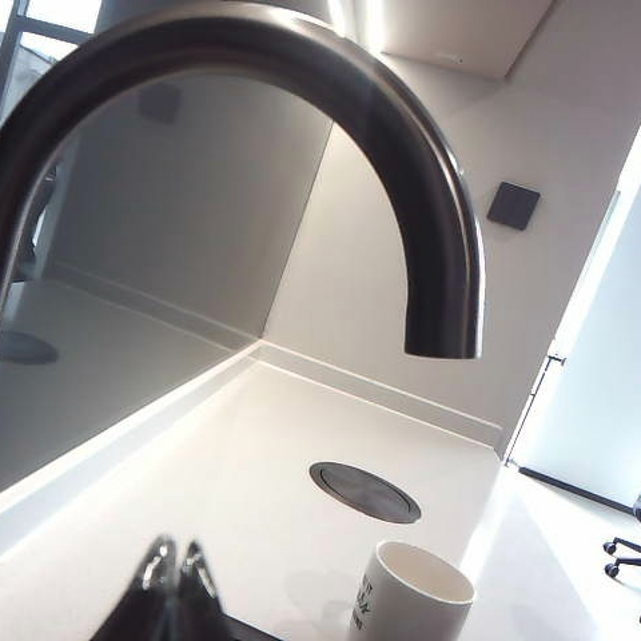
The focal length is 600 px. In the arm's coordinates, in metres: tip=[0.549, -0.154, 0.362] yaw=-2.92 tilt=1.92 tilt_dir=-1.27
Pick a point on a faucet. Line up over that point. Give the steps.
Faucet: at (273, 46)
Spot straight below the gripper: below the picture
Error right in the picture ~ -0.005 m
Error up in the picture ~ 0.124 m
Picture right, in the arm's axes = (cos(yaw), sin(yaw)) = (cos(-2.92), sin(-2.92)) = (-0.976, -0.220)
Picture up, in the arm's axes = (-sin(yaw), cos(yaw)) = (0.220, -0.976)
Move = error right * picture right + error up * picture up = -0.005 * (-0.976, -0.220) + 0.124 * (0.220, -0.976) = (0.032, -0.120) m
Goal = tip + move = (0.549, -0.154) + (0.032, -0.120) = (0.581, -0.274) m
Length of the move = sqrt(0.032**2 + (-0.120)**2) = 0.124 m
Lined up to begin with (within 0.02 m)? 0.124 >= 0.02, so no
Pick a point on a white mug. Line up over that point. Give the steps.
White mug: at (415, 597)
Spot straight below the gripper: below the picture
Error right in the picture ~ 0.194 m
Error up in the picture ~ 0.351 m
Picture right, in the arm's axes = (cos(yaw), sin(yaw)) = (cos(-2.92), sin(-2.92)) = (-0.976, -0.220)
Picture up, in the arm's axes = (-sin(yaw), cos(yaw)) = (0.220, -0.976)
Move = error right * picture right + error up * picture up = 0.194 * (-0.976, -0.220) + 0.351 * (0.220, -0.976) = (-0.112, -0.385) m
Goal = tip + move = (0.549, -0.154) + (-0.112, -0.385) = (0.437, -0.539) m
Length of the move = sqrt((-0.112)**2 + (-0.385)**2) = 0.401 m
Lined up to begin with (within 0.02 m)? 0.401 >= 0.02, so no
